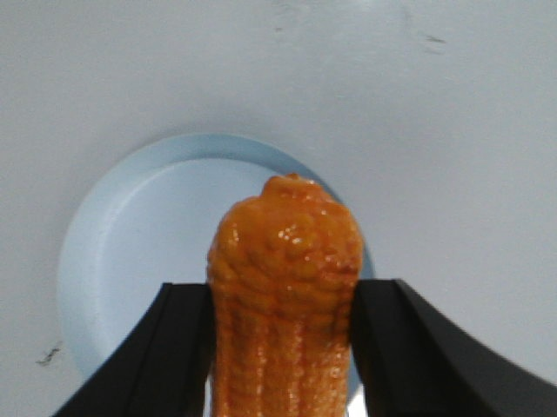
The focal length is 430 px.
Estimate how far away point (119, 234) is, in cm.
26.4
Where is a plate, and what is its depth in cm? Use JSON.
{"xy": [142, 229], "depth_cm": 26.2}
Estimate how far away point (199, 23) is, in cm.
26.4
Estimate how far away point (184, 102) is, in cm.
26.4
